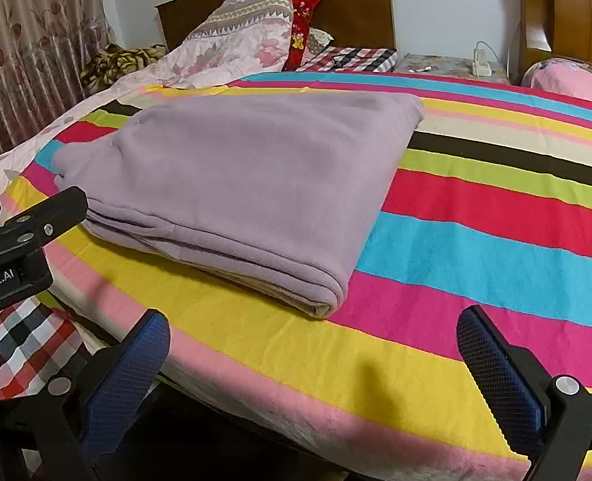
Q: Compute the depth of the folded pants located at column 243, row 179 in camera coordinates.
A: 0.232 m, roughly.
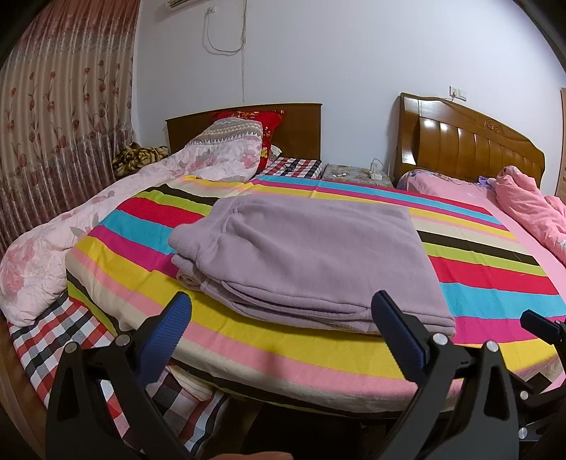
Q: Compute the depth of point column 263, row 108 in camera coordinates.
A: 1.550 m, roughly.
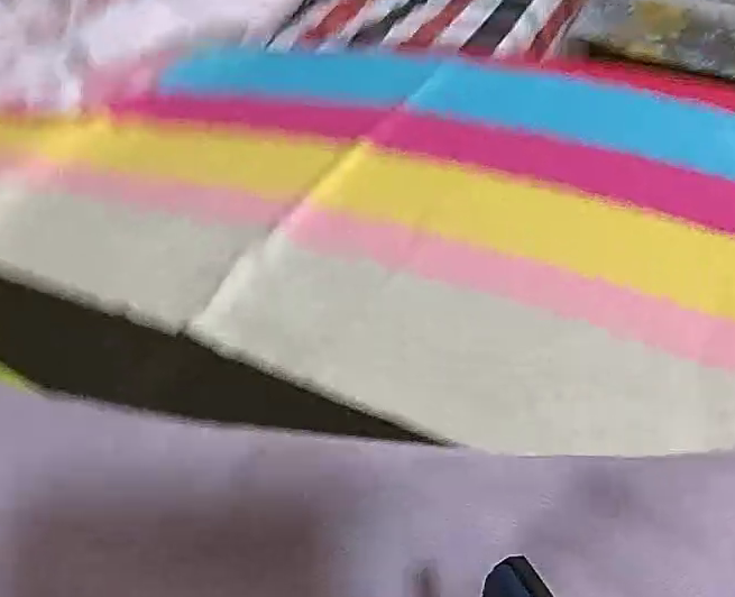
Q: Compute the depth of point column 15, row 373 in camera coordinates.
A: 0.221 m, roughly.
